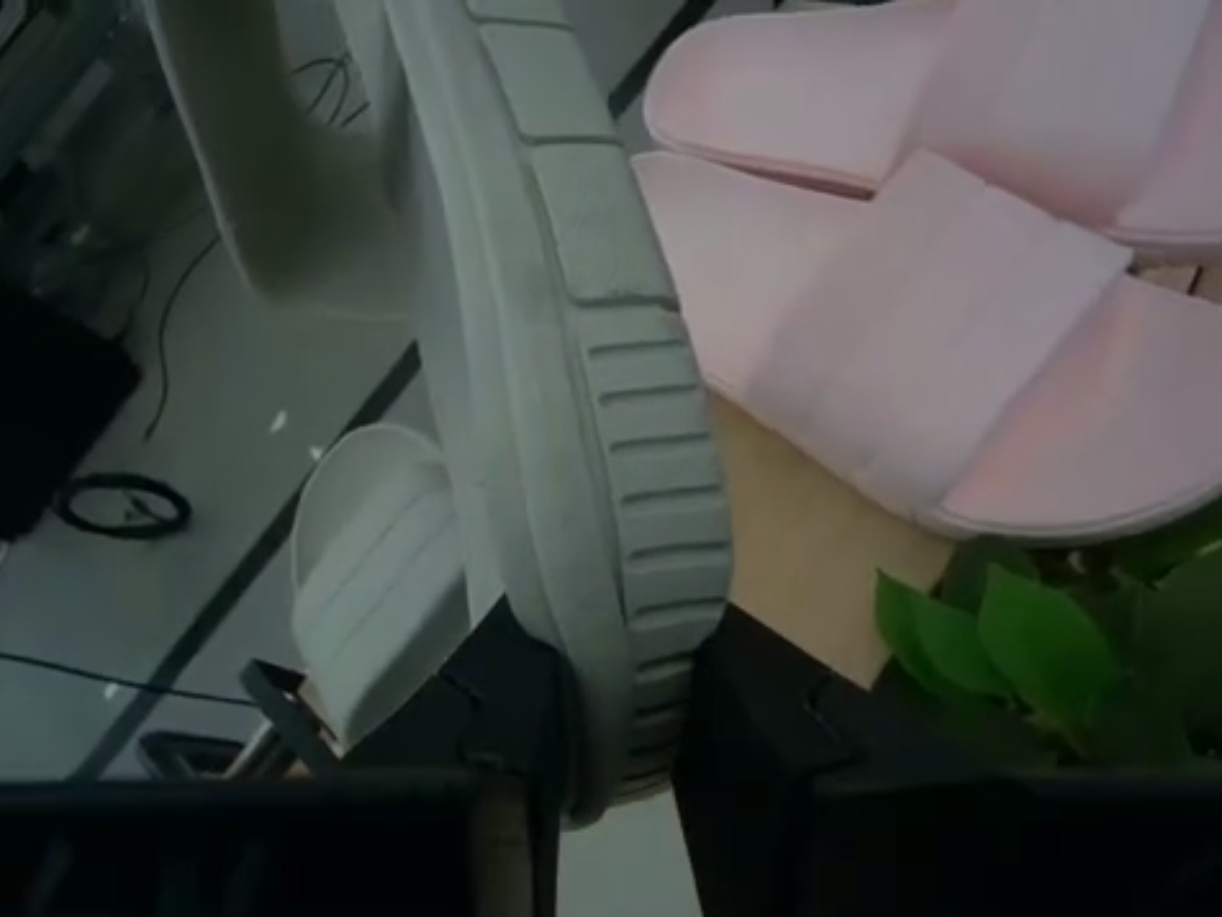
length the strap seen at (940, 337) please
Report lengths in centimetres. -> The physical length of the strap seen at (940, 337) comes to roughly 10cm.
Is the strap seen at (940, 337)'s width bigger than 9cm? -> No
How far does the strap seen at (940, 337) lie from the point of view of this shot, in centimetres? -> Measured from the camera, the strap seen at (940, 337) is 25cm away.
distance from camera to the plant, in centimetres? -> The plant has a depth from the camera of 20cm.
